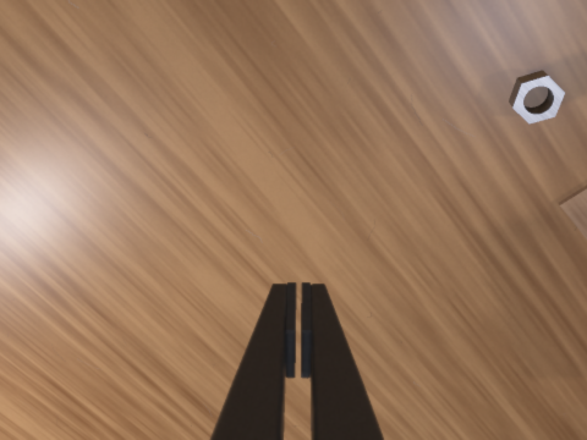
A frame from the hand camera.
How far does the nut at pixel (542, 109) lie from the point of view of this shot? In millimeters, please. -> About 202 millimeters.
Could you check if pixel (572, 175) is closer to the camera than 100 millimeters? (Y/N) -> N
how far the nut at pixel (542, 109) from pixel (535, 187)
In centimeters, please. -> 3.6 centimeters
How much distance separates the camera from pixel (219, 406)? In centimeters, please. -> Close to 31.5 centimeters.
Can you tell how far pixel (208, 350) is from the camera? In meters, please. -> I'd estimate 0.295 meters.
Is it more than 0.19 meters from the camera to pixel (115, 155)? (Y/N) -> Y
